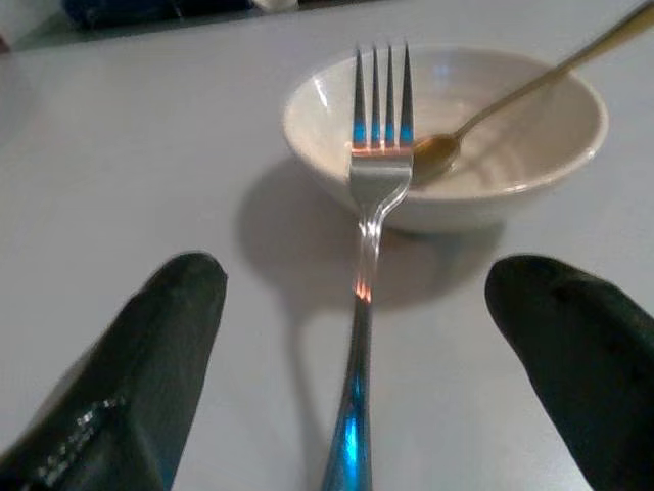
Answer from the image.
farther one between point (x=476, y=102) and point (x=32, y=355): Point (x=476, y=102)
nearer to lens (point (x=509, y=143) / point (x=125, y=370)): Point (x=125, y=370)
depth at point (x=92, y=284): 229 millimetres
